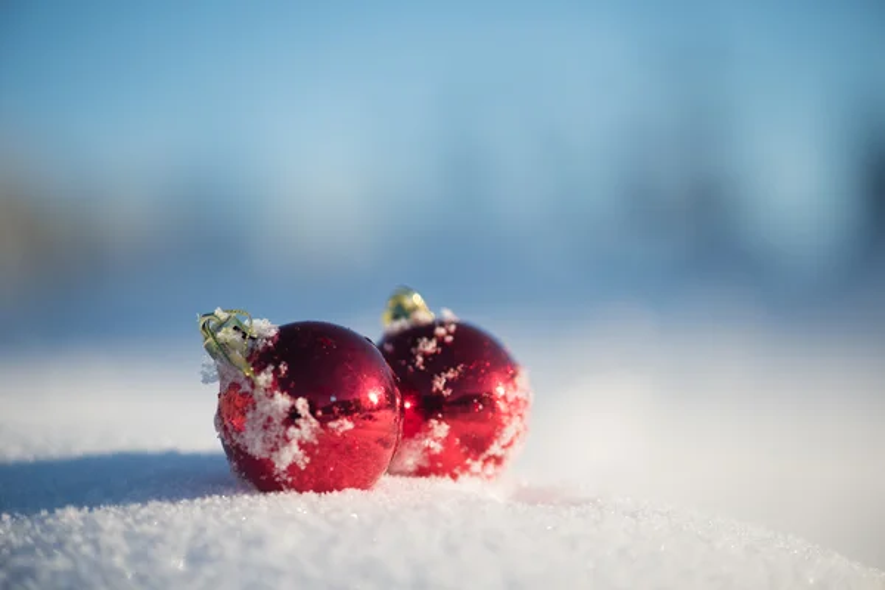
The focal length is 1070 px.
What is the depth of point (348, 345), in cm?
34.8
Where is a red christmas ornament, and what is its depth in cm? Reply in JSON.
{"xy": [301, 403], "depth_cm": 33.3}
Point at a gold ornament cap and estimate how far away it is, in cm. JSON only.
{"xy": [406, 307], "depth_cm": 41.5}
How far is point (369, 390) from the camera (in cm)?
34.1
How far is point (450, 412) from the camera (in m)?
0.376
